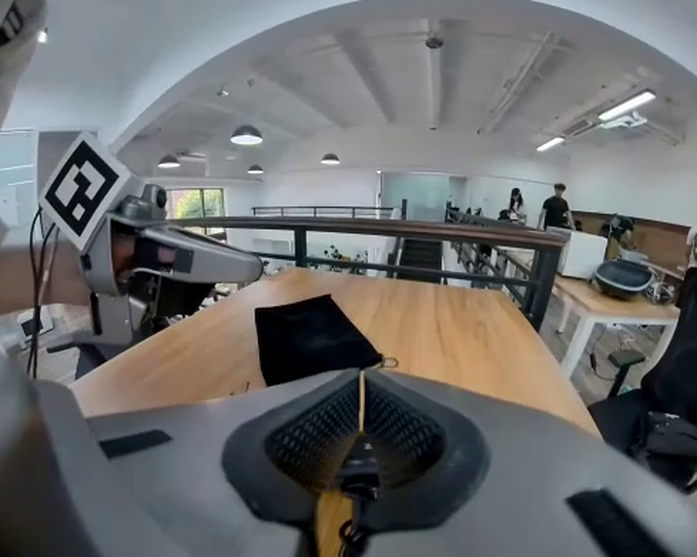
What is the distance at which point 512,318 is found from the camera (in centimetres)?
56.3

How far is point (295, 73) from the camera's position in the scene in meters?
2.851

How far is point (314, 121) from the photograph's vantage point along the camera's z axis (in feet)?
15.877

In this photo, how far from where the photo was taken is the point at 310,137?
19.081 ft

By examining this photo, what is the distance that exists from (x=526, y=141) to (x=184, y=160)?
353.00 inches

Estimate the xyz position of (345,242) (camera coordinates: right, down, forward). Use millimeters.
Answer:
(-89, -1026, 6147)

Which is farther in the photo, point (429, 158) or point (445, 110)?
point (429, 158)

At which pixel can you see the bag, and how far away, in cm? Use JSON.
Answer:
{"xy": [312, 332], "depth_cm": 52.7}

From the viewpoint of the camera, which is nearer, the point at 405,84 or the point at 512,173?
the point at 405,84

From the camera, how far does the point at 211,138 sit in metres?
4.657

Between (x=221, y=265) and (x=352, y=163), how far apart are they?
22.045 ft

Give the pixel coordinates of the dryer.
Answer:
[357, 465]

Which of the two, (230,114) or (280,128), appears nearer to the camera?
(230,114)

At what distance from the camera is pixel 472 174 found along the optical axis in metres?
4.975

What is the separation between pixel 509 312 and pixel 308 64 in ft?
14.475

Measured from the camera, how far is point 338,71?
9.429ft

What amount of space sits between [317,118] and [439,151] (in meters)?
3.451

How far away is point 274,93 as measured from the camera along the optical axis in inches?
131.93

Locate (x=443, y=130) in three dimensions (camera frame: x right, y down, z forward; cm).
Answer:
(257.4, -404.6, 473.8)
